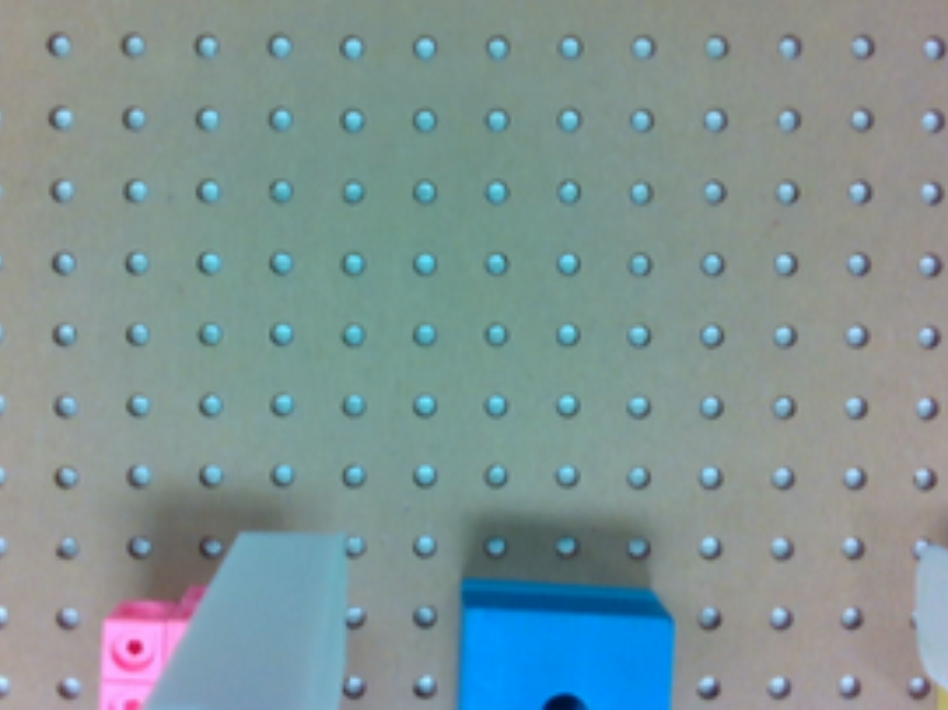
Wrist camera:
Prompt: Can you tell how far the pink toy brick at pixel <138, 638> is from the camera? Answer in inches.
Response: 13.3 inches

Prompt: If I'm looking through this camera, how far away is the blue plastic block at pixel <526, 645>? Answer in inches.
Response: 13.5 inches

